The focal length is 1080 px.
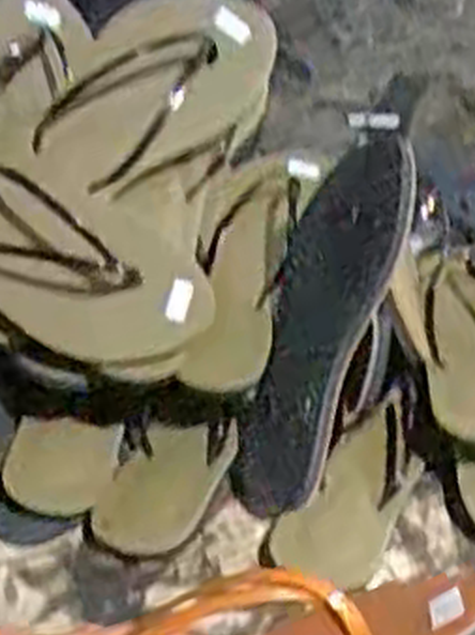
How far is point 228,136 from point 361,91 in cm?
49.5

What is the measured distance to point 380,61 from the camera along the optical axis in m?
1.253

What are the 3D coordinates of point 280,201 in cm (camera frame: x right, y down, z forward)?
(3.3, -8.6, 83.5)

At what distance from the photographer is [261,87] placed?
0.775m

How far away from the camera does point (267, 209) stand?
0.824 metres

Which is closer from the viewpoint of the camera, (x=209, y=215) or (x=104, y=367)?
(x=104, y=367)

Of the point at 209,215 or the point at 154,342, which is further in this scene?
the point at 209,215

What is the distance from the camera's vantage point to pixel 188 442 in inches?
29.36

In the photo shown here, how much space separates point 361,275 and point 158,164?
15.3cm

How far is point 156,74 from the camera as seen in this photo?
734 mm

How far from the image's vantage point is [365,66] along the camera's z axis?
4.100 feet

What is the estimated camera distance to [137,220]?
0.737 m

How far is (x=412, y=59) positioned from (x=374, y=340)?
63.9 cm

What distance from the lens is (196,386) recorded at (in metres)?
0.730

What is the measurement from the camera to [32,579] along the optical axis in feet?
2.320

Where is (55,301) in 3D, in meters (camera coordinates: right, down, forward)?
(-0.113, -0.009, 0.694)

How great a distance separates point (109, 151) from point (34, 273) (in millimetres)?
93

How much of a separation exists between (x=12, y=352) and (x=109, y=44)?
20.4 cm

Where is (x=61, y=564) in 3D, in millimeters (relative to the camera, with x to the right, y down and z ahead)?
(-116, 162, 710)

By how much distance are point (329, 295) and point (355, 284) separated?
0.021 meters
